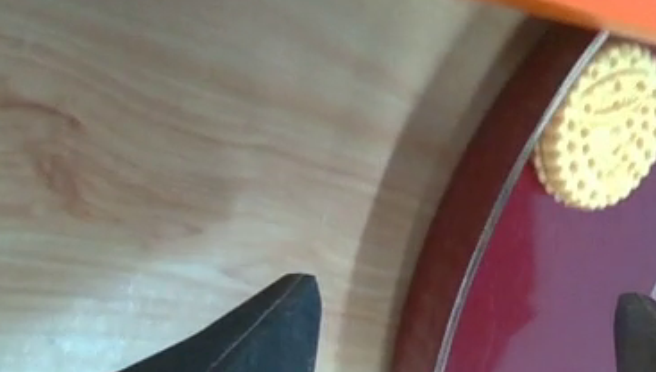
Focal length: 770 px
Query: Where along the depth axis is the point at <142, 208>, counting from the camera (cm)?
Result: 15.8 centimeters
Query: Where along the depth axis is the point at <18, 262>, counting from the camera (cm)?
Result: 14.9 centimeters
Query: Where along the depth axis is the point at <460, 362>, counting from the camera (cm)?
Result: 21.2 centimeters
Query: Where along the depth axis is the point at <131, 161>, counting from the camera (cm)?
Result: 15.4 centimeters
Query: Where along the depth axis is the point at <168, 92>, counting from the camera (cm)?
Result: 15.4 centimeters
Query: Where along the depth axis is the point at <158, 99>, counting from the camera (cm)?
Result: 15.3 centimeters
